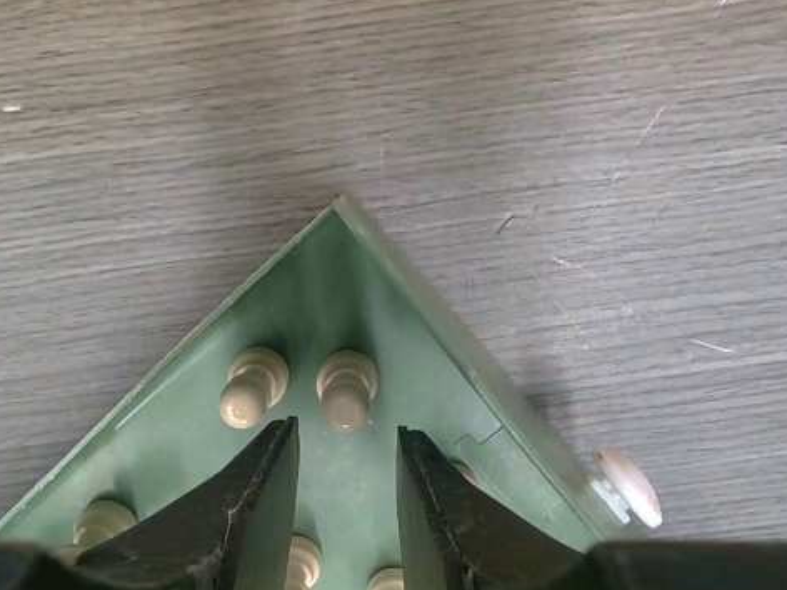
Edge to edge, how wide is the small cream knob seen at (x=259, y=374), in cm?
I'd say 1.3cm.
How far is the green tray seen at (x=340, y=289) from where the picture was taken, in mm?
About 168mm.
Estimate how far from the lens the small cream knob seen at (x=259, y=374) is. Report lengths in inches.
The depth is 6.3in.
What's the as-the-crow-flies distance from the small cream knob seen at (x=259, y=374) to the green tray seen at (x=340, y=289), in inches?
I'd say 1.2in.
